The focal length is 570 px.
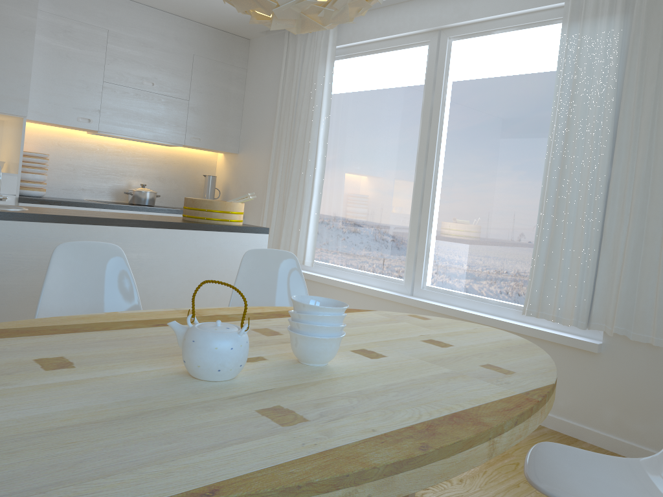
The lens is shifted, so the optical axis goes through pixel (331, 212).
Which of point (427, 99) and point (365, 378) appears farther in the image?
point (427, 99)

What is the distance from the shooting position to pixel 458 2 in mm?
3927

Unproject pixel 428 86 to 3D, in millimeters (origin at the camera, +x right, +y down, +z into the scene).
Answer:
(699, -911, 4141)

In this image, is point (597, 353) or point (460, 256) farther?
point (460, 256)

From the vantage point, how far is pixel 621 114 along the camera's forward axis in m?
3.01

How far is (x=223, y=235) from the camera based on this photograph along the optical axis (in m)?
3.38

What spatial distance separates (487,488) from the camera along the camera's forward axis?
2.44 meters

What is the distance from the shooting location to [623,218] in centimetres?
297

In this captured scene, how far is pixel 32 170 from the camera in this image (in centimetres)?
459

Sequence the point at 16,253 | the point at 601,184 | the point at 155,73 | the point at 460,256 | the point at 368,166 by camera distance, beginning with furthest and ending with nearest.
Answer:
the point at 155,73 > the point at 368,166 > the point at 460,256 > the point at 601,184 > the point at 16,253

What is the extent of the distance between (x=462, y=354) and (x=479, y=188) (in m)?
2.24

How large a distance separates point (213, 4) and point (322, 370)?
4108mm

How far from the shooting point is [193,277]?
10.7 ft

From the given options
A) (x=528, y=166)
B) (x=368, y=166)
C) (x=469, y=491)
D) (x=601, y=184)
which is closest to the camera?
(x=469, y=491)

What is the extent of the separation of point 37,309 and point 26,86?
2.85m

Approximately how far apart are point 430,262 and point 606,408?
144 cm

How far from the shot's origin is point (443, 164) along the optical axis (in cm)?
403

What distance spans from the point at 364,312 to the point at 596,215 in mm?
1553

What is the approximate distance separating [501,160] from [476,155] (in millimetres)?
191

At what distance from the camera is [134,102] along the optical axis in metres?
5.00

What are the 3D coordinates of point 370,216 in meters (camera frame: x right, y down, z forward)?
(0.30, 0.03, 4.52)

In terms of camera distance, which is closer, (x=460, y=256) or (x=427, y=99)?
(x=460, y=256)

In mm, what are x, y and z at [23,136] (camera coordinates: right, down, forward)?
(-2292, -567, 4265)
